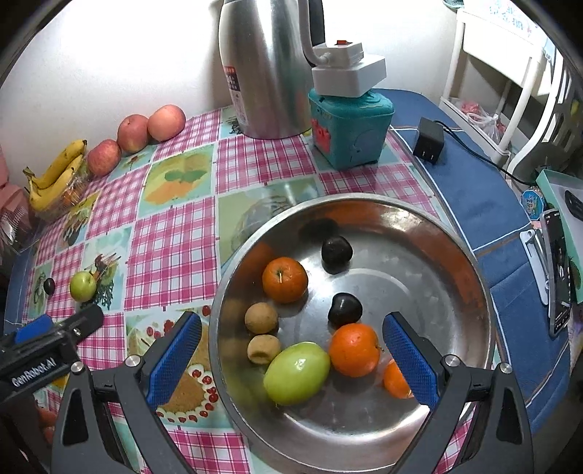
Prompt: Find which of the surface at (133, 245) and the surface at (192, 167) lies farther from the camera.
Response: surface at (192, 167)

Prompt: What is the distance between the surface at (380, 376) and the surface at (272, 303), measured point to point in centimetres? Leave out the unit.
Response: 11.1

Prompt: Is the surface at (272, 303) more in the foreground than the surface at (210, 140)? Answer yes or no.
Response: yes

